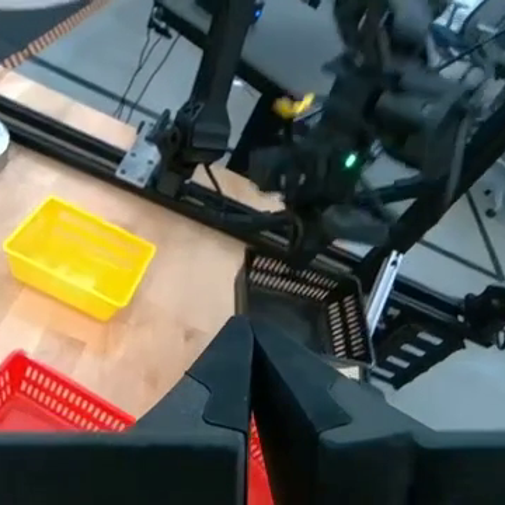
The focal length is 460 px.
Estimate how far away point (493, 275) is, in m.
2.730
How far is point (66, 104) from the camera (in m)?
0.790
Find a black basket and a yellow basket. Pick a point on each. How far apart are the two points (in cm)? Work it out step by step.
Black basket: at (307, 299), depth: about 74.4 cm
Yellow basket: at (77, 257), depth: about 59.4 cm
Offset across the image: about 34.0 cm
Depth offset = 74.4 - 59.4 = 15.0 cm
Total distance = sqrt(offset across the image^2 + depth offset^2) = sqrt(34.0^2 + 15.0^2) = 37.2 cm
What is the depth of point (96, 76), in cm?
250.6
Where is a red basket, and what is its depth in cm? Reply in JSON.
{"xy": [30, 399], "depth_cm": 45.5}
